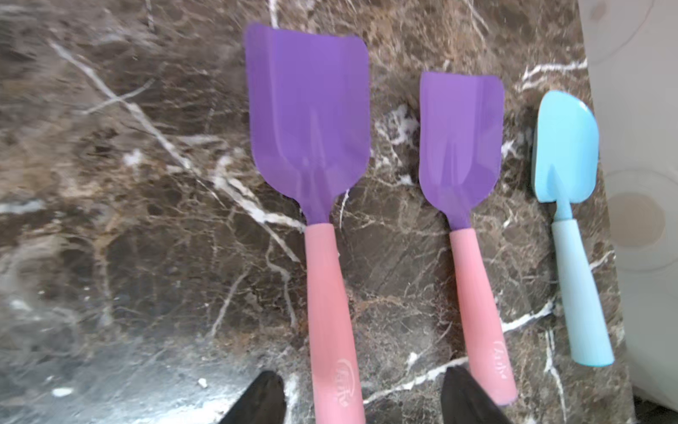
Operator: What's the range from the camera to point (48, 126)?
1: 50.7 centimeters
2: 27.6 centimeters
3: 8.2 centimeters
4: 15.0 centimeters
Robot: 4
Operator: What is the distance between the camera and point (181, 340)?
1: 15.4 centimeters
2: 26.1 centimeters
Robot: 1
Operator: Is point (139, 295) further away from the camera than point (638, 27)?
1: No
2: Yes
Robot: 1
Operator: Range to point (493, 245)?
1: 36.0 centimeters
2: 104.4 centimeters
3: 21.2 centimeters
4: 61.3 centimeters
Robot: 3
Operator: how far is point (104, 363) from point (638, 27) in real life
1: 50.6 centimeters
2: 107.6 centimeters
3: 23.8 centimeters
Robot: 1
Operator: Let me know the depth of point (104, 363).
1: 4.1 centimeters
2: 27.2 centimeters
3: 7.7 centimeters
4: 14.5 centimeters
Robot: 4
